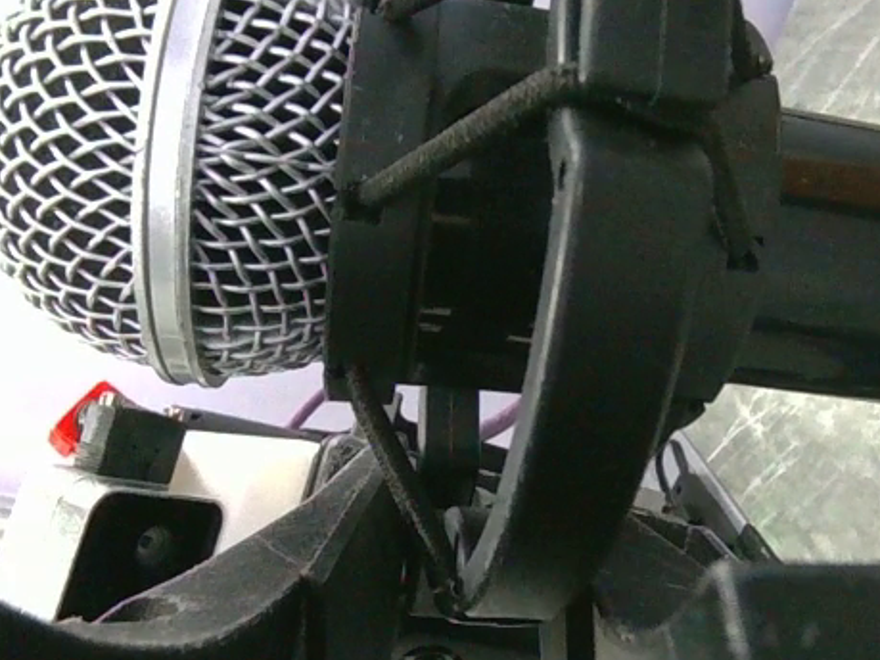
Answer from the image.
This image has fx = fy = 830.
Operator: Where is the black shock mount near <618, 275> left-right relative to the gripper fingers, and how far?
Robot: Right 0.015m.
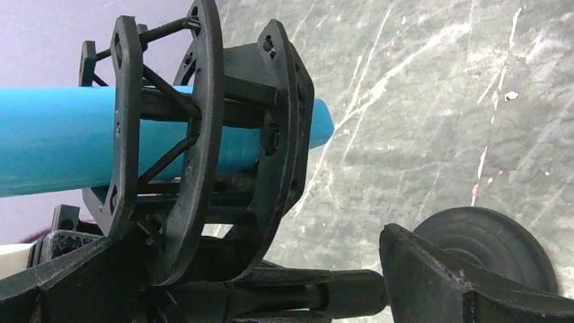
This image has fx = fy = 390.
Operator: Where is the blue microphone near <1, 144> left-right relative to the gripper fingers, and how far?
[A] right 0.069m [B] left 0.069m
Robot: [B] left 0.069m
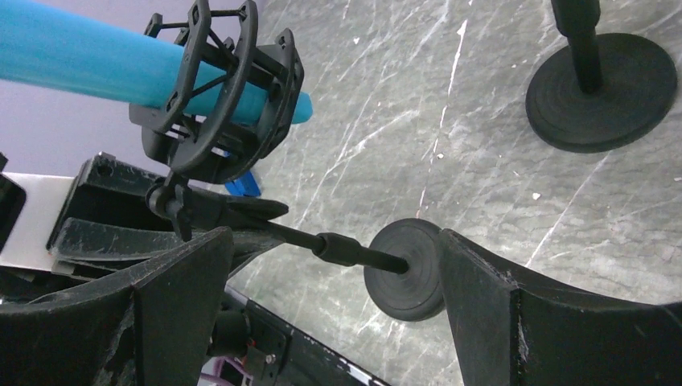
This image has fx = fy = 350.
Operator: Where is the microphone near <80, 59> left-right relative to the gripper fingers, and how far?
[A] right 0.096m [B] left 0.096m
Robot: [B] left 0.096m
